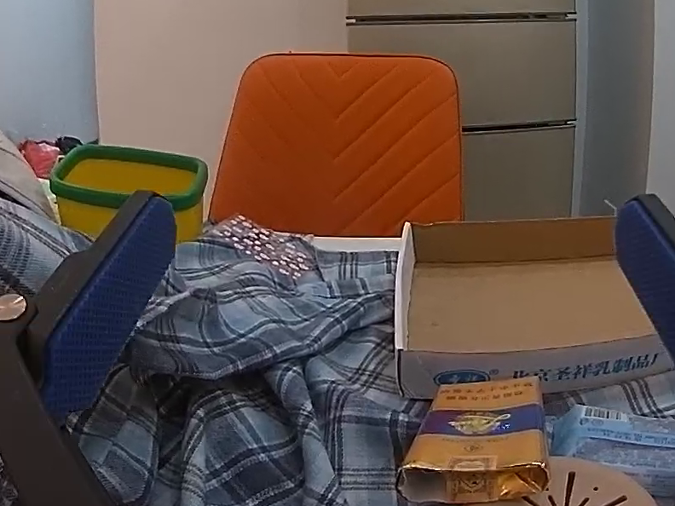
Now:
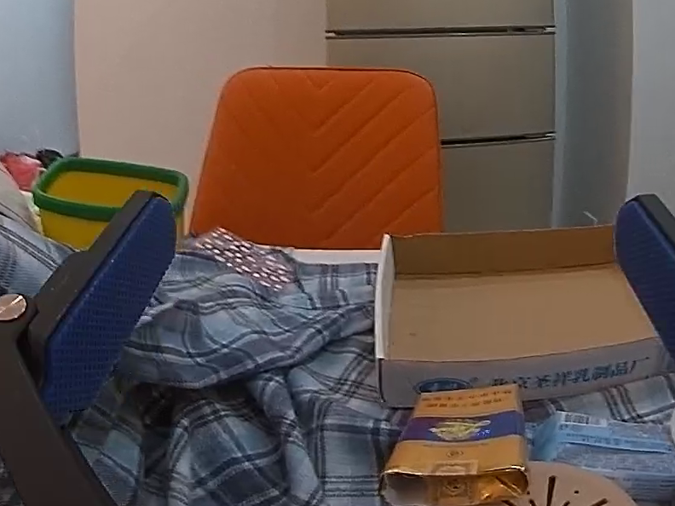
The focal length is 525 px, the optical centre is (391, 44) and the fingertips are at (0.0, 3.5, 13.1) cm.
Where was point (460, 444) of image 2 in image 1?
[480, 439]
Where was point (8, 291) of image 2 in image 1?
[18, 283]
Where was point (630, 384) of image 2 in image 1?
[650, 377]
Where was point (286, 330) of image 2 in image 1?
[305, 319]
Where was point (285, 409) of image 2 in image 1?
[302, 400]
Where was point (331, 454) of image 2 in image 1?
[347, 446]
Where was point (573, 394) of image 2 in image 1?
[593, 387]
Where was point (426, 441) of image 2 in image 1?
[445, 435]
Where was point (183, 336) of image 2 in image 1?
[200, 325]
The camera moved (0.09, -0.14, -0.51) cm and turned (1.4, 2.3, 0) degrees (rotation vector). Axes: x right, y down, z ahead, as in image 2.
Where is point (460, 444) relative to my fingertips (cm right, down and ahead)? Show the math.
In image 1: (480, 439)
Lens distortion: too large to triangulate
Estimated depth ~ 16.9 cm
Right of the camera ~ 2.9 cm
Down from the camera ~ 16.6 cm
Offset = (right, down, depth) - fingertips = (2.9, 16.6, 16.9) - (0.0, 3.5, 13.1) = (2.9, 13.1, 3.8) cm
Between the fingers? no
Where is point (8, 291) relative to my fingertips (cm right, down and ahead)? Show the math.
In image 1: (18, 283)
Lens distortion: too large to triangulate
Estimated depth ~ 14.2 cm
Right of the camera ~ -14.4 cm
Down from the camera ~ 9.4 cm
Offset = (right, down, depth) - fingertips = (-14.4, 9.4, 14.2) - (0.0, 3.5, 13.1) = (-14.4, 5.9, 1.1) cm
Between the fingers? no
